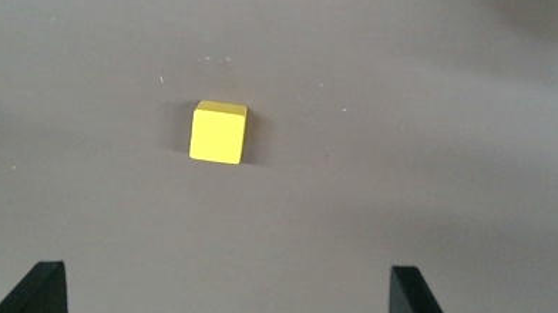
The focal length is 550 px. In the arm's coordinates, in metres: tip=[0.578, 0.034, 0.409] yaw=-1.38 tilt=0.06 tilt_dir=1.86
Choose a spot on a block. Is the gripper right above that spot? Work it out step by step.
Block: pixel (217, 133)
Where the gripper would land: (277, 88)
Error right in the image ≈ -0.057 m
Error up in the image ≈ -0.038 m
Image right, in the arm's axes = (cos(yaw), sin(yaw)) = (cos(-1.38), sin(-1.38)) = (0.190, -0.982)
Image up, in the arm's axes = (-sin(yaw), cos(yaw)) = (0.982, 0.190)
Move = error right * image right + error up * image up = -0.057 * (0.190, -0.982) + (-0.038) * (0.982, 0.190) = (-0.048, 0.049) m
New position = tip + move = (0.578, 0.034) + (-0.048, 0.049) = (0.530, 0.083) m
Length of the move = sqrt((-0.048)^2 + 0.049^2) = 0.069 m
Lined up (within 0.02 m)? 0.069 >= 0.02, so no
